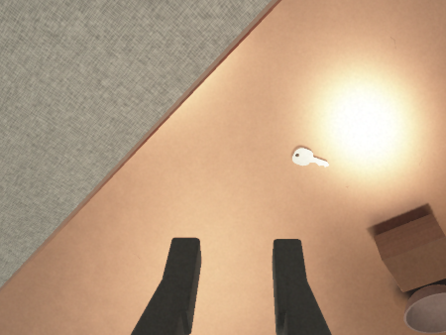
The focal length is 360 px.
<question>I'd like to know how much farther the bowl at x=438, y=309 is than the box at x=418, y=254 from where the camera is.</question>
<answer>0.100 m.</answer>
<question>The point at x=363, y=11 is how far from the camera?</question>
<answer>About 0.275 m from the camera.</answer>
<question>I'm wondering how far the bowl at x=438, y=309 is from the key at x=306, y=156.</question>
<answer>Close to 0.320 m.</answer>
<question>Estimate the distance from the camera to the key at x=306, y=156.</question>
<answer>Approximately 0.354 m.</answer>
<question>At what distance from the camera does the point at x=251, y=53 appear?</question>
<answer>About 0.303 m.</answer>
<question>Please tell me the depth of the point at x=396, y=6 as seen from the camera.</question>
<answer>Close to 0.270 m.</answer>
<question>Is the camera more than 0.2 m away from the point at x=426, y=308? (Y/N)</question>
<answer>Y.</answer>
